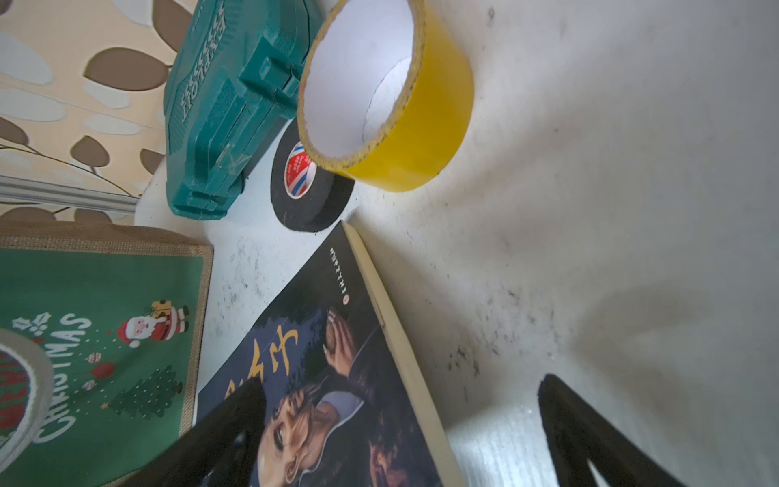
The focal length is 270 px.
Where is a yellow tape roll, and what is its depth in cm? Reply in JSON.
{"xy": [412, 146], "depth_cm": 13.1}
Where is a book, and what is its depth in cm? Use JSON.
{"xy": [353, 423], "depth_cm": 12.9}
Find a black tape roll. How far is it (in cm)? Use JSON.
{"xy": [309, 200], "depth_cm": 19.9}
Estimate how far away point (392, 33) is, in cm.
15.9
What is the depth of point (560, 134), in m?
0.122
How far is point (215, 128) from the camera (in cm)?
25.7
